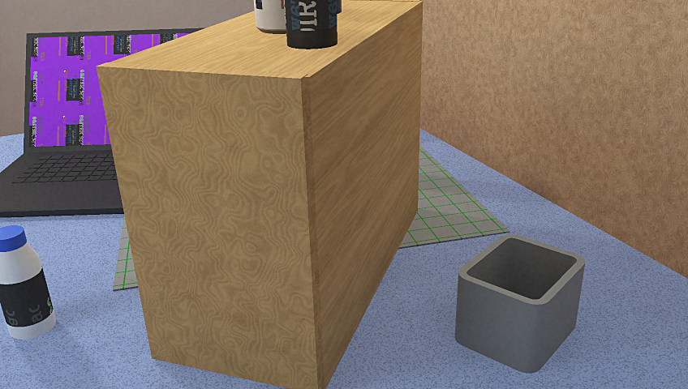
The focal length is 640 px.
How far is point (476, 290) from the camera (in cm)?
57.3
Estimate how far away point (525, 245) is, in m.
0.639
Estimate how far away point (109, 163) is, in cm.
102.6
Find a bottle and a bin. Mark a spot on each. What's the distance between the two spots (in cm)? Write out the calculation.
Bottle: at (23, 287), depth ≈ 61.3 cm
Bin: at (513, 316), depth ≈ 55.5 cm
Offset in the image plane ≈ 45.8 cm
Depth offset = 61.3 - 55.5 = 5.8 cm
Distance = √(offset in the image plane² + depth offset²) = √(45.8² + 5.8²) = 46.2 cm
